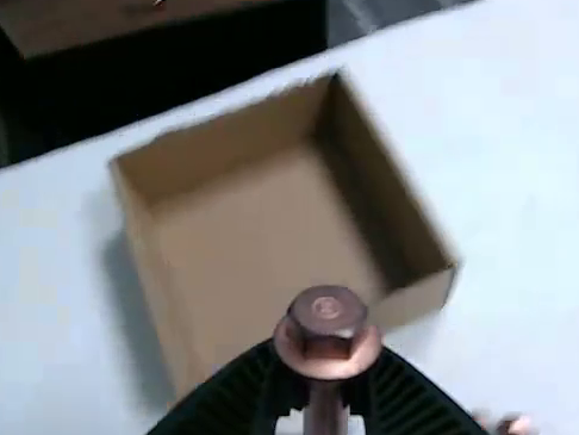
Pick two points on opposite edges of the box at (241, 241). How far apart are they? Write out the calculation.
Actual span ~ 17.4 cm
Edge pixels: (140, 275), (407, 186)
Span in the image = sqrt((407 - 140)**2 + (275 - 186)**2) = 281 px
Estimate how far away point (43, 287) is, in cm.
36.4
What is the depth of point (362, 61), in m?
0.459
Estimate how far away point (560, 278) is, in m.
0.346
